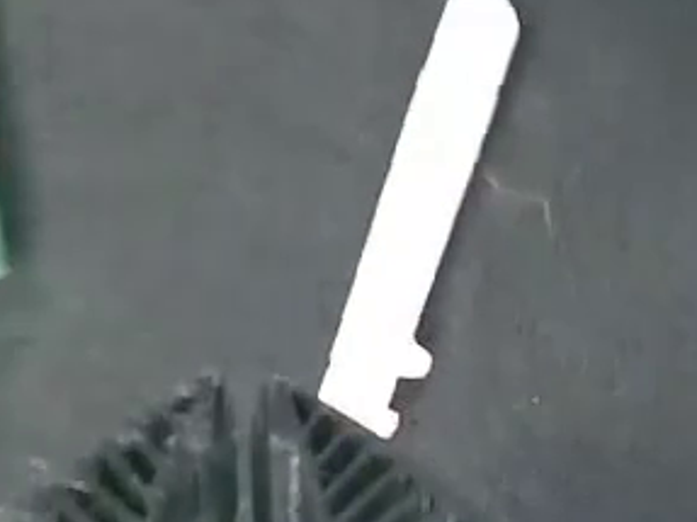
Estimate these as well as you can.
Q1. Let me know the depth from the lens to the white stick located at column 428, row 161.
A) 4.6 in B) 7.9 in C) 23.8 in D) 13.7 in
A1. B

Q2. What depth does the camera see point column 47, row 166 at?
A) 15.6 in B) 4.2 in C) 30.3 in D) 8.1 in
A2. D

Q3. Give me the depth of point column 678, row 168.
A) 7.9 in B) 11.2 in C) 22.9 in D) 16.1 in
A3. A

